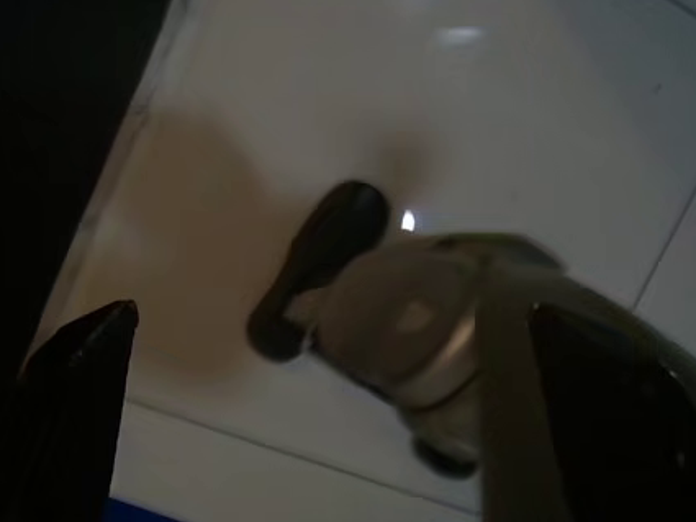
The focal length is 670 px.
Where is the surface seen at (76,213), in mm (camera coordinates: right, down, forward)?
(-249, -44, 594)

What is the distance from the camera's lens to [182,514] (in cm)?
69.3

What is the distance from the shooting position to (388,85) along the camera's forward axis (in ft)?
2.05

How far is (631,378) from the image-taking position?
0.296ft

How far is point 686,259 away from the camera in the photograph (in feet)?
2.43

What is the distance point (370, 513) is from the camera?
2.430ft

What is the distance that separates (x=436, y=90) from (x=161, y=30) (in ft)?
0.84

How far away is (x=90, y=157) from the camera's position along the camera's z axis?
1.924 feet

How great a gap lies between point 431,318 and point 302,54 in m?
0.39

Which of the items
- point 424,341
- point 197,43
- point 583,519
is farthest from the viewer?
point 197,43

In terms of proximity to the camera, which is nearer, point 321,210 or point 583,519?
point 583,519

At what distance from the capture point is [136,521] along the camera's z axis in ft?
2.25

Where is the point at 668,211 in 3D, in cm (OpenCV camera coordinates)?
(33.3, -5.1, 72.2)

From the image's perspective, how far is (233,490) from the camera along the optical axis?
698 mm

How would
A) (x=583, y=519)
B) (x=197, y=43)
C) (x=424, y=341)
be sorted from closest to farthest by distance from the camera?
(x=583, y=519) → (x=424, y=341) → (x=197, y=43)

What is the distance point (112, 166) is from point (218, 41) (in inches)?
5.81

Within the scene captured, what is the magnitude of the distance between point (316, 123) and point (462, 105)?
0.14 meters

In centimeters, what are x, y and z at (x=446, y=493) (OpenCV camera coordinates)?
(10.9, 26.1, 76.1)

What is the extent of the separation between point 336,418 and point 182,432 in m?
0.16

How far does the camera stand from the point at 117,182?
598mm

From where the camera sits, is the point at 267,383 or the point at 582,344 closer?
the point at 582,344

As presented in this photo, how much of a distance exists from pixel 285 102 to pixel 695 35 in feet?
1.36
